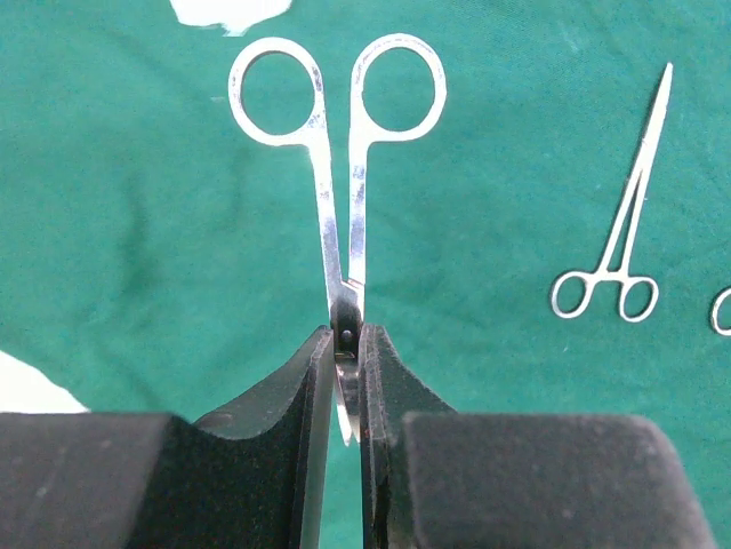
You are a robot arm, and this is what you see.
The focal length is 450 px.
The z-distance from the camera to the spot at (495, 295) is 23.3 centimeters.
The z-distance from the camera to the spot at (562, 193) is 21.9 centimeters.
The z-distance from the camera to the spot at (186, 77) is 18.8 centimeters.
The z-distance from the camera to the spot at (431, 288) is 22.9 centimeters.
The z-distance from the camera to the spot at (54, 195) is 19.7 centimeters.
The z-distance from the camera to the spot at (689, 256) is 23.6 centimeters.
